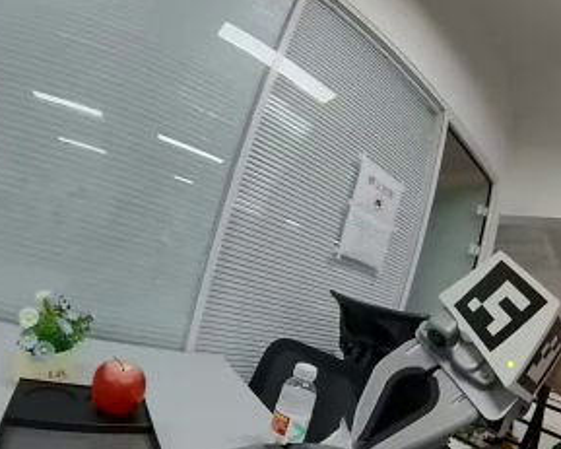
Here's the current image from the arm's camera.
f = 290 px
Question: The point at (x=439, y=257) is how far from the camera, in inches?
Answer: 87.6

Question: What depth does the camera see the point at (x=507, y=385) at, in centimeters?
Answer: 13.2

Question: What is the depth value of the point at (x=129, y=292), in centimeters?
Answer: 87.3

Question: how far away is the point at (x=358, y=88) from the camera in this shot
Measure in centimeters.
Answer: 141.0

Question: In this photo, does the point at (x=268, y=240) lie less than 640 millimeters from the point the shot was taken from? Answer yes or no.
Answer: no

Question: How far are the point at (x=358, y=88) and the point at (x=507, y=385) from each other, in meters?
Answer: 1.509

